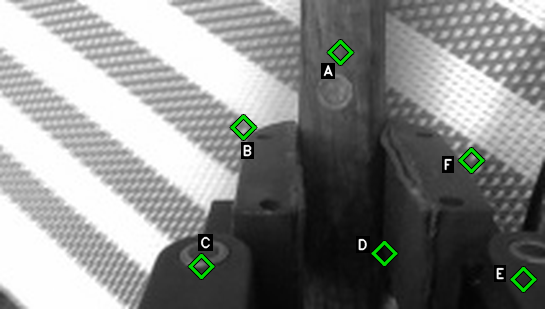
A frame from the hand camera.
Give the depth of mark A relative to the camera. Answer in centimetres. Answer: 10.0 centimetres.
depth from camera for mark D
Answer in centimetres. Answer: 9.8 centimetres.
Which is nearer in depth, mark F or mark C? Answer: Mark C.
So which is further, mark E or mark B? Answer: Mark B.
